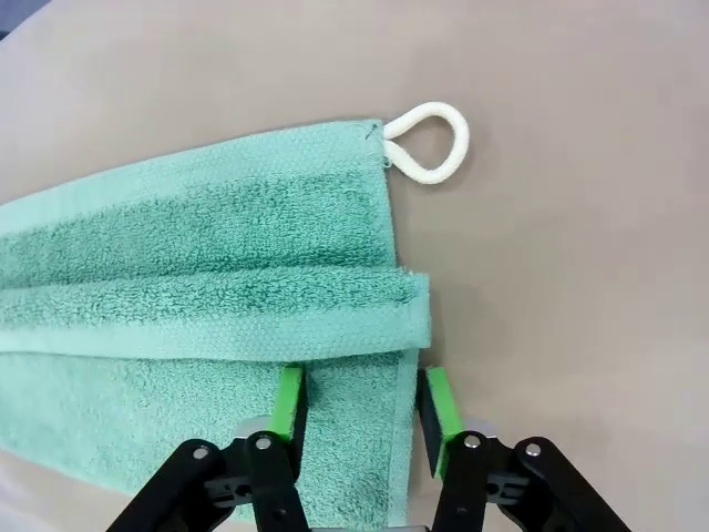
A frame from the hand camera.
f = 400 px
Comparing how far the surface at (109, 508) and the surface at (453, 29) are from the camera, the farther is the surface at (109, 508).
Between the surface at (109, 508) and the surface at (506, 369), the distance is 28 cm.
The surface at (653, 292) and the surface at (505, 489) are 10 cm apart.
